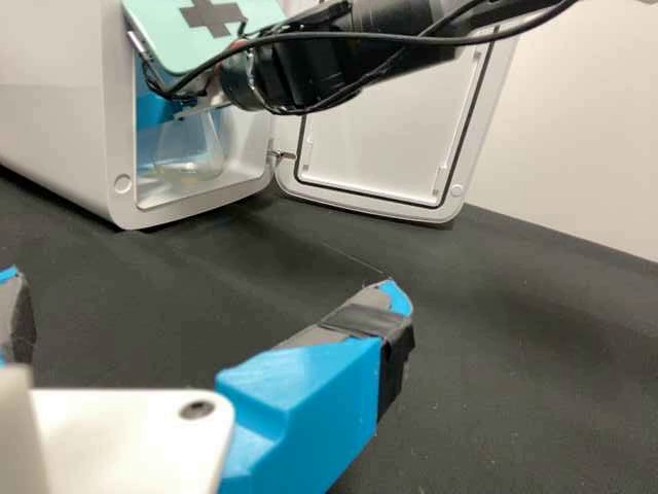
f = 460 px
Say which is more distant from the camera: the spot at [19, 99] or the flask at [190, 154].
the flask at [190, 154]
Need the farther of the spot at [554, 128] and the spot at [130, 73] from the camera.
the spot at [554, 128]
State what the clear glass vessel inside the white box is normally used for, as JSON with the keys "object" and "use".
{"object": "flask", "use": "holding, mixing or heating liquids in a laboratory"}
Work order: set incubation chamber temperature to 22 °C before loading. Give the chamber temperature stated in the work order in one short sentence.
The work order states a chamber temperature of 22 °C.
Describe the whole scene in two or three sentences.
A white box-like appliance with its door open stands on a black surface against a pale wall. A black robotic arm with cables reaches into it near a clear glass flask, and a mint-green panel with a dark cross is visible at the top. In the foreground are the blue and grey fingers of a gripper, partly wrapped in black tape.
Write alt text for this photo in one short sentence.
A robotic arm reaches into an open white box holding a clear flask, seen from behind a blue gripper.
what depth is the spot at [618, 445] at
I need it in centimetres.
32.3 cm
